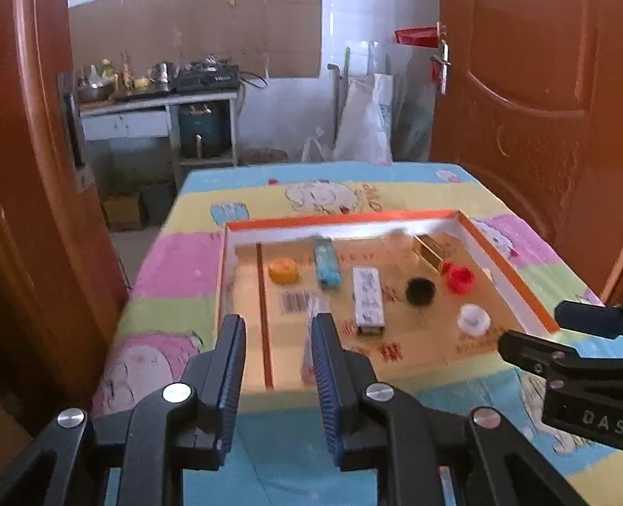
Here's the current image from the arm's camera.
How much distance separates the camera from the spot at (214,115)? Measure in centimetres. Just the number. 165.3
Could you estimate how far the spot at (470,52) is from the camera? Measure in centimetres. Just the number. 84.2
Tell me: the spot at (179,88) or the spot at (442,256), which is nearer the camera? spot at (442,256)
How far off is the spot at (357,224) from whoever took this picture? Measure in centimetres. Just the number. 42.0
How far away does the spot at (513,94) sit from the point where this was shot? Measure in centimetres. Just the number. 72.0
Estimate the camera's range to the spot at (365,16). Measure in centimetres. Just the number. 182.6
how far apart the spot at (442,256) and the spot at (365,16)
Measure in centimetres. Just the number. 205.1
